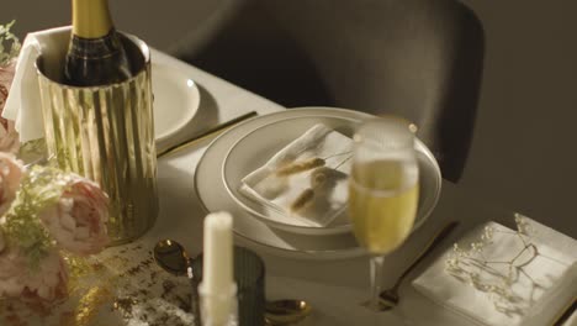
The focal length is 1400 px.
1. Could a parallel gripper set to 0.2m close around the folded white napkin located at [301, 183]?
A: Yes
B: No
A
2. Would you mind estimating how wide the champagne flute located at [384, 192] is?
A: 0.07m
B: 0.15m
A
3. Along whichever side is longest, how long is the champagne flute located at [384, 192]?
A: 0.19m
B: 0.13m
A
